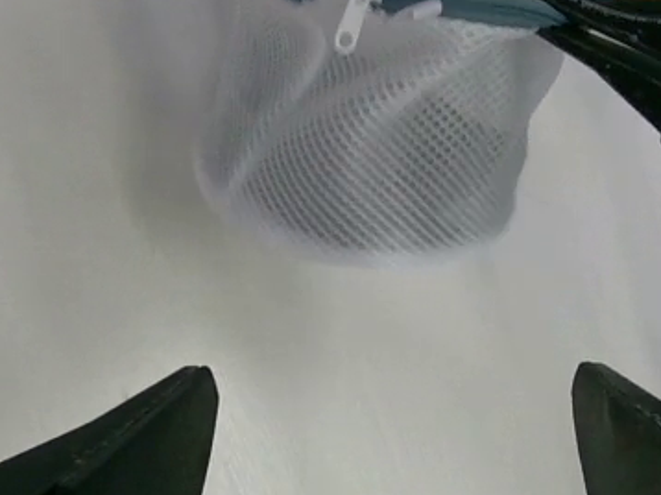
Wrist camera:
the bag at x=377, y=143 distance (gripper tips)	14 cm
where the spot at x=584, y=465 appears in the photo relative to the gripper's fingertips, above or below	below
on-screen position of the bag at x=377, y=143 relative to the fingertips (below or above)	above
